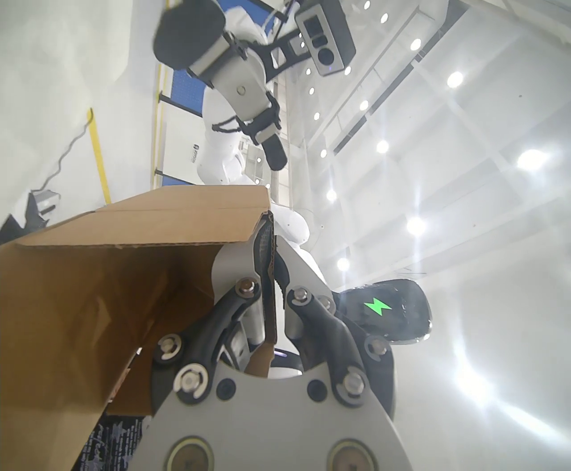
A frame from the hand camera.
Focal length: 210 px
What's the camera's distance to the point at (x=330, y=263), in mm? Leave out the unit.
5621
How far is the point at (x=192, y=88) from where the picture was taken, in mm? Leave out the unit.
2700
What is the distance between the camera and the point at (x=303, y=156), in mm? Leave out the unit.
6708
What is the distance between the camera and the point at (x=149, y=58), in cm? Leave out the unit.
209.9
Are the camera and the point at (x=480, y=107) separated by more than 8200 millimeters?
no
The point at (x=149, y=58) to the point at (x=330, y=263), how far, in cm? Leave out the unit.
516.8
